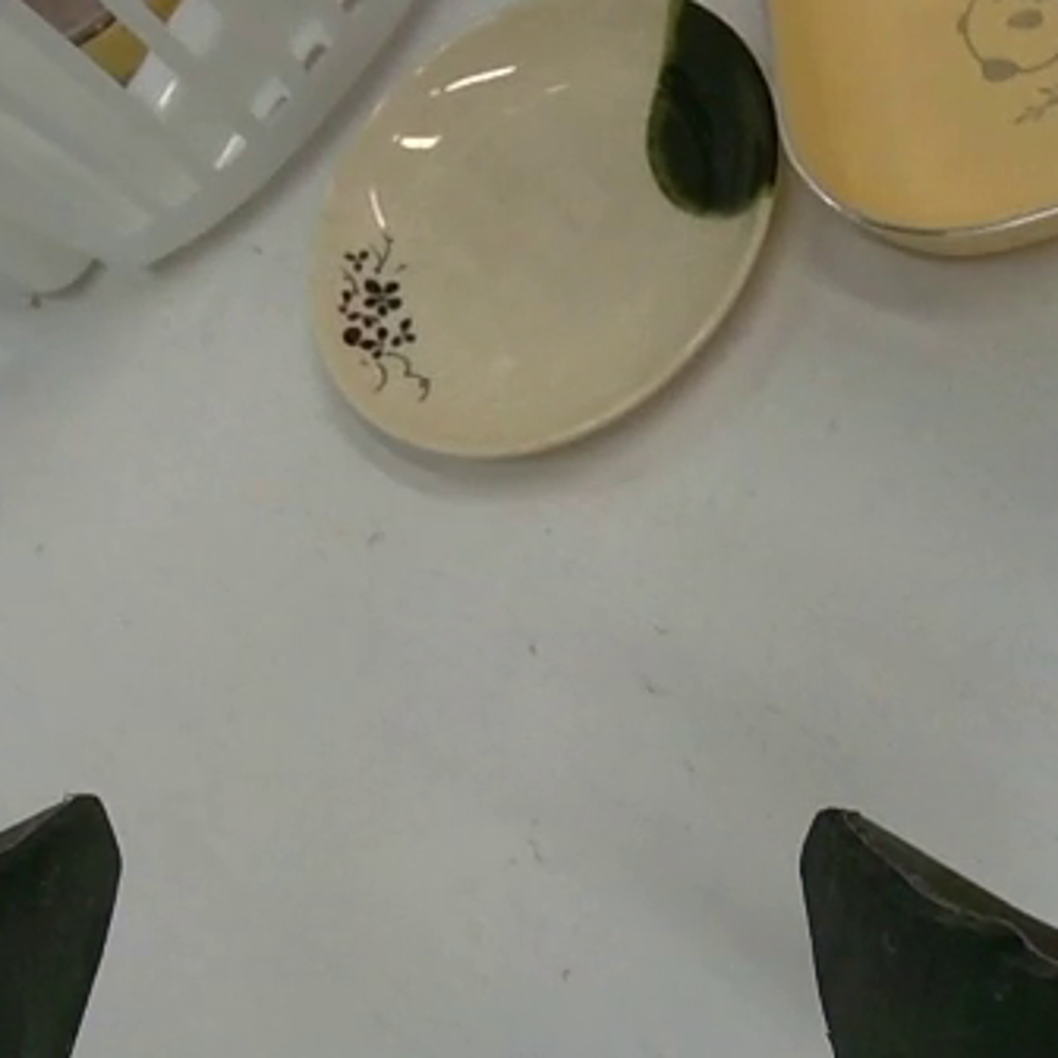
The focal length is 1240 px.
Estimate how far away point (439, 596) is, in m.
0.363
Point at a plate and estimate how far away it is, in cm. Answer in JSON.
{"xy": [552, 206], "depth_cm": 37.4}
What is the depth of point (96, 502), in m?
0.436
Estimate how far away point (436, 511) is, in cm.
37.1
